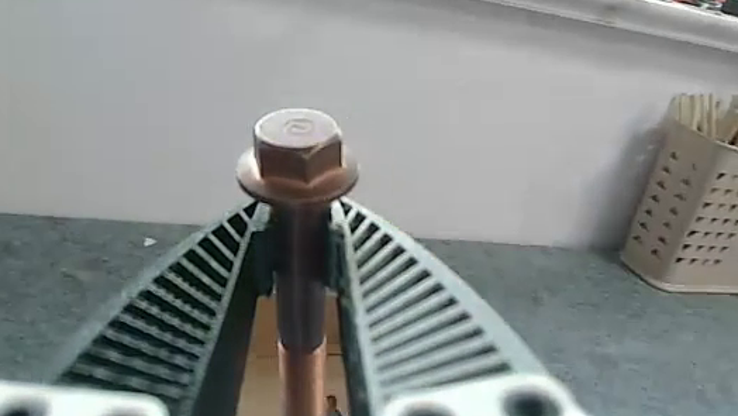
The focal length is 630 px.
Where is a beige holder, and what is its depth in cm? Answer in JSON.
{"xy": [690, 230], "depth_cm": 61.5}
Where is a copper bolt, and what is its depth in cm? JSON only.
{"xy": [296, 168], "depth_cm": 11.5}
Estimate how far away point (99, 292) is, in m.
0.45
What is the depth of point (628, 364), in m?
0.51
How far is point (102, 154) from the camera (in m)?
0.51
